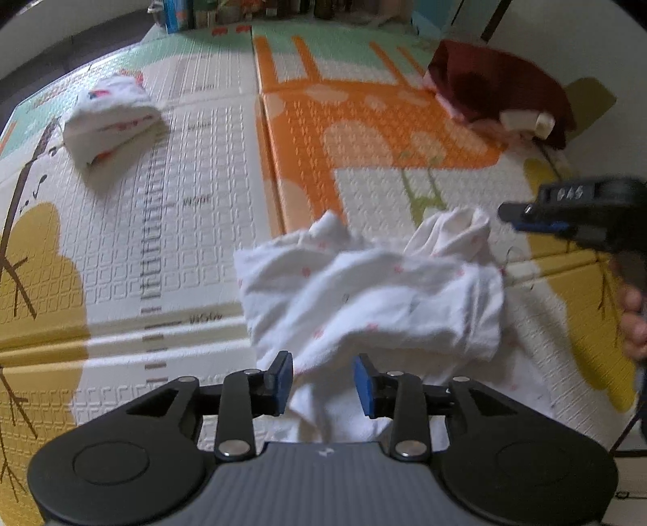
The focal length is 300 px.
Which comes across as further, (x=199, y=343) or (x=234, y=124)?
(x=234, y=124)

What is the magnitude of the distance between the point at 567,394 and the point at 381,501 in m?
0.357

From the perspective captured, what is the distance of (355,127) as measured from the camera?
324mm

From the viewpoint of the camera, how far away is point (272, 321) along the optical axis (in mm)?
225

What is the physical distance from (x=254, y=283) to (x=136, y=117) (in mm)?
253

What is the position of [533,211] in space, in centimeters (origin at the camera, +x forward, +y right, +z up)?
(18.7, 16.2, 5.8)

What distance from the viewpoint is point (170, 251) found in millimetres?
240

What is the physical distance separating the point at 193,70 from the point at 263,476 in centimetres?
51.1

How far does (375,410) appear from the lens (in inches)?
3.79

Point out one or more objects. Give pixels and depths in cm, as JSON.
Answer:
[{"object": "folded white printed garment", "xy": [113, 121], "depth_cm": 24.3}, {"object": "patterned play mat", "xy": [201, 202], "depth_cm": 25.9}]

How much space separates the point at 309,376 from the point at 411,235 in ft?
0.546

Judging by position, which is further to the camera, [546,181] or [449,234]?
[546,181]

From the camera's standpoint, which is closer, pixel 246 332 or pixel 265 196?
pixel 246 332

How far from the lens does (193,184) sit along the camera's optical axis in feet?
0.867

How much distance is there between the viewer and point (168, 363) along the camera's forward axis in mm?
210

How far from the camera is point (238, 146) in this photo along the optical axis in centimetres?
28.8

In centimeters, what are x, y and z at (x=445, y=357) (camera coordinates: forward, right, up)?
(21.8, 9.4, -5.5)

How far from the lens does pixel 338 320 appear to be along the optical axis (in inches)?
8.69
